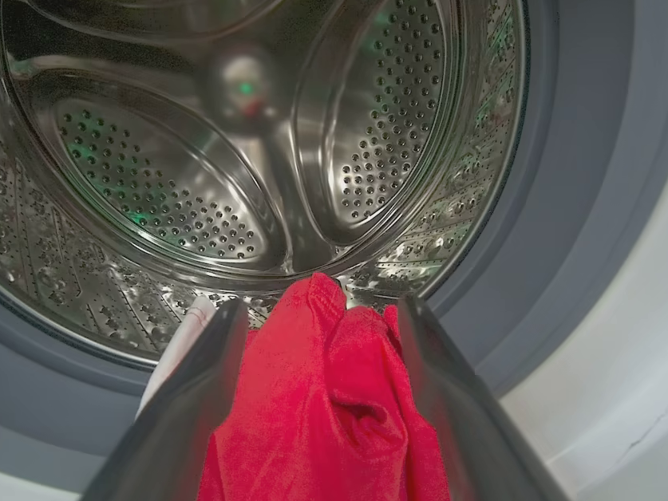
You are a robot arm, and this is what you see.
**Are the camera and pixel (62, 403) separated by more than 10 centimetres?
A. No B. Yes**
B

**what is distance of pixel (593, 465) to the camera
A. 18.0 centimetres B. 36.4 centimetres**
A

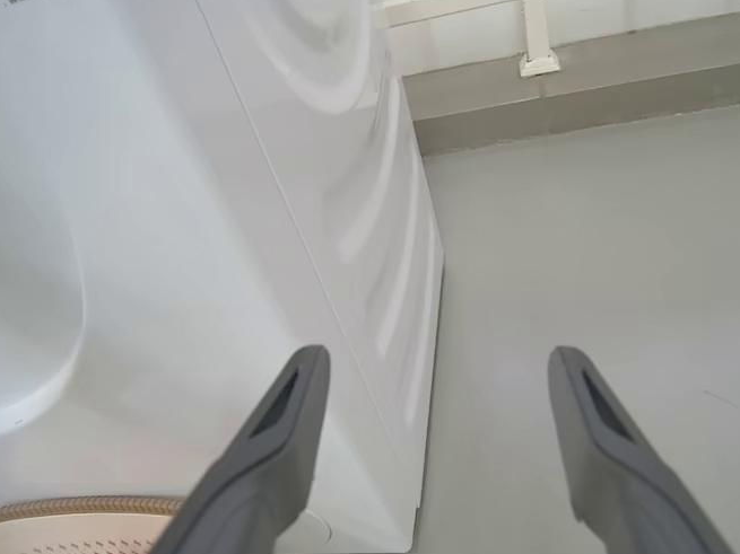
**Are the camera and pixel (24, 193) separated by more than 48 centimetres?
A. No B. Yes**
A

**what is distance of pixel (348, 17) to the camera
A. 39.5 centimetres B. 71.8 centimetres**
A

